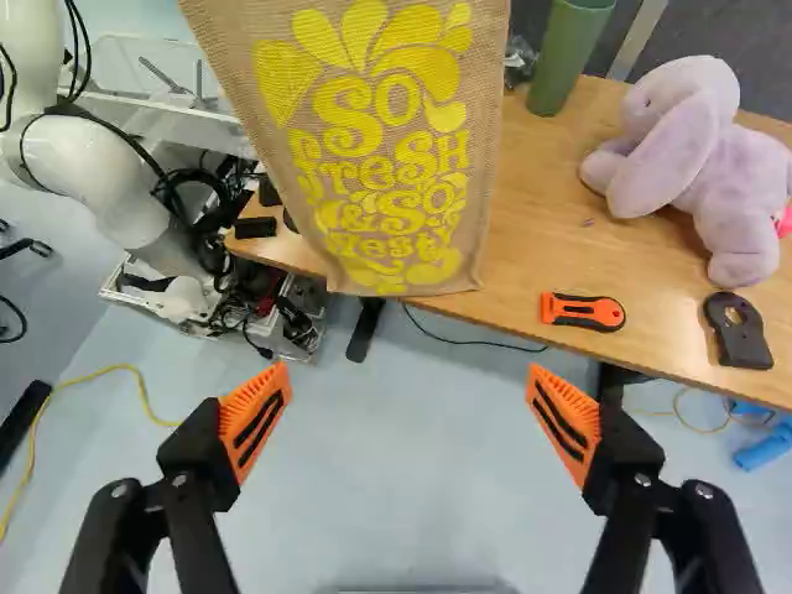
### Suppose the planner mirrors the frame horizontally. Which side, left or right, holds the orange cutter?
left

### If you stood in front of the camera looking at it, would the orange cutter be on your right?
no

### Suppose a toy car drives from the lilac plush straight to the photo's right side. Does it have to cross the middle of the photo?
no

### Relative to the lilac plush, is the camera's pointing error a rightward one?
no

